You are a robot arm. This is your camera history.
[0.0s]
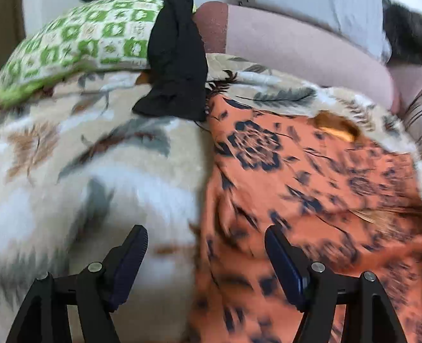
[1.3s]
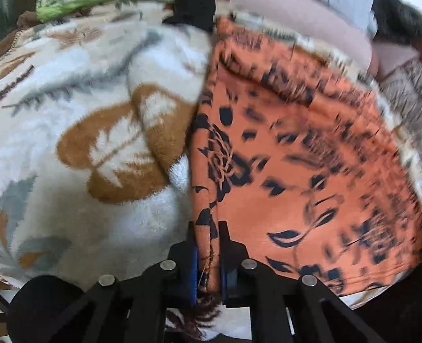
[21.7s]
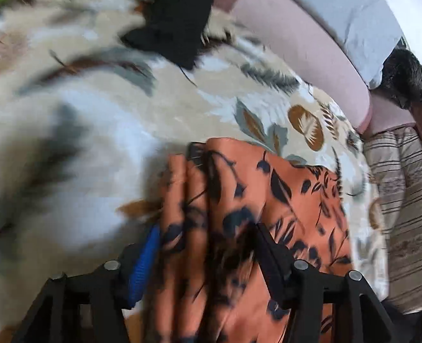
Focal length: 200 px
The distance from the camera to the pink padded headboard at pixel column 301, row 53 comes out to 0.42 metres.
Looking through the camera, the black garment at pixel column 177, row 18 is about 0.23 metres away.
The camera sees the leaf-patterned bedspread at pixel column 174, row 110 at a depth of 0.20 metres.
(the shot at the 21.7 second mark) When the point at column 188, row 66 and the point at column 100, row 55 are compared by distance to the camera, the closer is the point at column 100, row 55.
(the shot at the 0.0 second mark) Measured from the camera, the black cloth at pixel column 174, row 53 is 0.31 metres away.
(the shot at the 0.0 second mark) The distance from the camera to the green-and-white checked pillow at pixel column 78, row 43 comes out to 0.25 metres.
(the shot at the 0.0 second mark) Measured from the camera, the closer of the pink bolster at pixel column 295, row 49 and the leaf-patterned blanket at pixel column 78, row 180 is the leaf-patterned blanket.
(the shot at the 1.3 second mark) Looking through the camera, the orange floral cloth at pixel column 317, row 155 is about 0.21 metres away.
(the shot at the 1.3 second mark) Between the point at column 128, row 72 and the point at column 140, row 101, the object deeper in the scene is the point at column 128, row 72.
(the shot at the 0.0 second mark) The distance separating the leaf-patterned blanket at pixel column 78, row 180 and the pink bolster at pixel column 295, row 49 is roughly 0.56 metres.
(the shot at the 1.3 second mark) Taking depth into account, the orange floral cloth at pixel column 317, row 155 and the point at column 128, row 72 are 0.24 metres apart.
